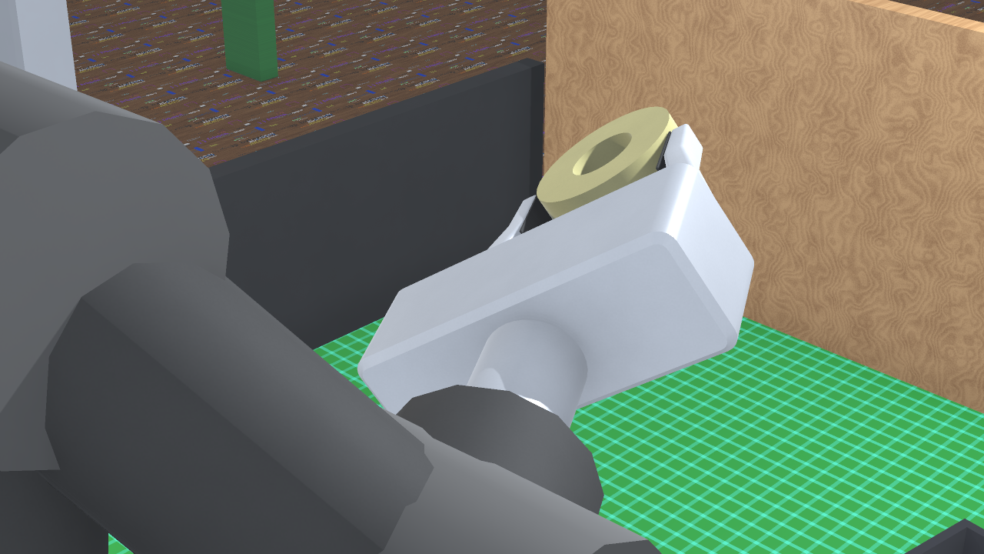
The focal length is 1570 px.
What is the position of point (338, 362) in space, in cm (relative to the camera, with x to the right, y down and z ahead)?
(-11.7, 6.5, 119.1)

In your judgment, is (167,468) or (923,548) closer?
(167,468)

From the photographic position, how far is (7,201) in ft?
1.338

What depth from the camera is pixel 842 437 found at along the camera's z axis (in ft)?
3.604

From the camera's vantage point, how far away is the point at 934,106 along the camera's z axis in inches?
42.26

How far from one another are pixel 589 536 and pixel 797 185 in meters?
0.775

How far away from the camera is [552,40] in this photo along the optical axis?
1.306 m

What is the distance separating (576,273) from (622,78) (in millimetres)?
709

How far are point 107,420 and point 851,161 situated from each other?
79.9 centimetres

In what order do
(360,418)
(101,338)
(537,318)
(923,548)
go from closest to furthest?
(101,338)
(360,418)
(537,318)
(923,548)

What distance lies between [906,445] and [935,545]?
0.491 ft

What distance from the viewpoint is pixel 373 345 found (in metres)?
0.635

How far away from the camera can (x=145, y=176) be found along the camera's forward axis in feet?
1.445

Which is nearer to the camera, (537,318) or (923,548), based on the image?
(537,318)

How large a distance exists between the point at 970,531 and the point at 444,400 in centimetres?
55.4

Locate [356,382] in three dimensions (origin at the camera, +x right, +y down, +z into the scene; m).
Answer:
(-0.101, 0.078, 1.164)

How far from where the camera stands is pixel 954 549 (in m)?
0.965

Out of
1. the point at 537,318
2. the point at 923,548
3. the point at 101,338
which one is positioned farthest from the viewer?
the point at 923,548

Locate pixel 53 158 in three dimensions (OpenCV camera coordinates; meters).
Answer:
(-0.116, -0.031, 0.415)

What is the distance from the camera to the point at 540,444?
1.665 feet

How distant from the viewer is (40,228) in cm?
41.9

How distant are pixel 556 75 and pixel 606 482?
40.7cm
